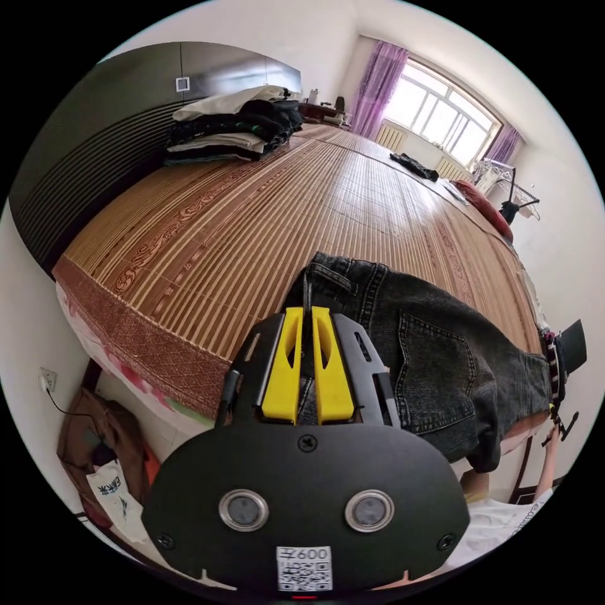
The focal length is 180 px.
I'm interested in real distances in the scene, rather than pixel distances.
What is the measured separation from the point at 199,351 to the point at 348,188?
2.064 ft

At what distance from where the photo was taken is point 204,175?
1.404 ft

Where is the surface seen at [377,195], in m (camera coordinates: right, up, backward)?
(0.269, 0.417, -0.548)

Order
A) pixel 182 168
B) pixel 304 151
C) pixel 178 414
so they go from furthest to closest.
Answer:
pixel 304 151 → pixel 182 168 → pixel 178 414

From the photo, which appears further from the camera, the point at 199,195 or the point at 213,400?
the point at 199,195

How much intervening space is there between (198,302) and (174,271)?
0.083 m

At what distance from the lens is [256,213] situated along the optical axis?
1.157ft

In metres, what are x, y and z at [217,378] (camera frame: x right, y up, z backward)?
(-0.109, -0.087, -0.195)

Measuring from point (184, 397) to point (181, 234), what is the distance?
29.8 cm

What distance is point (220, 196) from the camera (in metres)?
0.365

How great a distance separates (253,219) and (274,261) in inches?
5.00

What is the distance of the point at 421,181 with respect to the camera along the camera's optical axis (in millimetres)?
867

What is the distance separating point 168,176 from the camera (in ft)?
1.397

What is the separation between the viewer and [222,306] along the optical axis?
24.0 centimetres

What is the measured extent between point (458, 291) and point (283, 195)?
0.558 metres

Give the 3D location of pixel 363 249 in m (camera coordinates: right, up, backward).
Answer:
(0.133, 0.131, -0.376)

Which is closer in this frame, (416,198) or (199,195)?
(199,195)

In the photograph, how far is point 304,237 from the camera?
0.345 m

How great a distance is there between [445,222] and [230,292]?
916 mm

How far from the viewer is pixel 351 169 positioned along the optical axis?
2.048 ft

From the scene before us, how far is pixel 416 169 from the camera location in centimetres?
94.1

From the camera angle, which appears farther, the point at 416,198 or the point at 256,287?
the point at 416,198

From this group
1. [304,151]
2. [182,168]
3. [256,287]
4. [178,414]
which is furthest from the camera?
[304,151]
